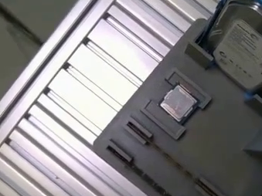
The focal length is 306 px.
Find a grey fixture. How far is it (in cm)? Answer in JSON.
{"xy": [232, 149], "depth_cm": 36.4}
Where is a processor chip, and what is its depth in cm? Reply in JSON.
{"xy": [178, 102], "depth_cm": 35.4}
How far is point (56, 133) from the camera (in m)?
0.378
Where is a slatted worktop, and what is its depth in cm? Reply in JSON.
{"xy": [48, 149], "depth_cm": 37.9}
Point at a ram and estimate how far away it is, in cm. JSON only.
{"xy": [171, 161], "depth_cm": 36.6}
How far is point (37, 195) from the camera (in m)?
0.380
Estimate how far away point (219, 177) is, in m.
0.365
